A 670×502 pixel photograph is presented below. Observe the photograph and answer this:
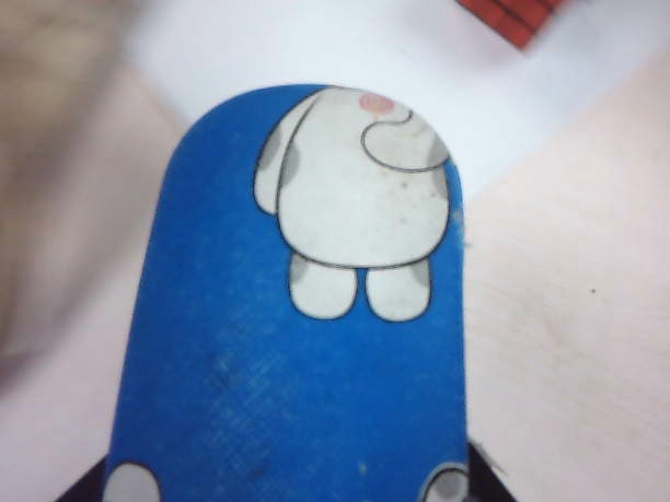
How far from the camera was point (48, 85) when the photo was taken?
0.245m

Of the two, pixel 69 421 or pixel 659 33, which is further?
pixel 659 33

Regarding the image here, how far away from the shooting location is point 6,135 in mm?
235

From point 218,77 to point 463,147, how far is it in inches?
5.54

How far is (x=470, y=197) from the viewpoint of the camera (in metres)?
0.269

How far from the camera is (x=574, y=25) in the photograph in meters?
0.303

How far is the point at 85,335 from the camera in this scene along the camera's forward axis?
23.7 cm

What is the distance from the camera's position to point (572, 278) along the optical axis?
0.858ft

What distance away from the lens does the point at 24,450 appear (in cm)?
22.3

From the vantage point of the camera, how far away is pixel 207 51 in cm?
27.9

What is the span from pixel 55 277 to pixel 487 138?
23.6cm

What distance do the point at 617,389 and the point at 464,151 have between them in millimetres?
145

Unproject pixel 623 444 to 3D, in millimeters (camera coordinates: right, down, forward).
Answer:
(140, 94, 241)

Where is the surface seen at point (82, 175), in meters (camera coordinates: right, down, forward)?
(-0.128, -0.038, 0.255)

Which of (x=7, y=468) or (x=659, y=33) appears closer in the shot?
(x=7, y=468)

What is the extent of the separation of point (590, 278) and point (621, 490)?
103mm

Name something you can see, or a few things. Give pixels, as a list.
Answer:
- glasses case (300,319)
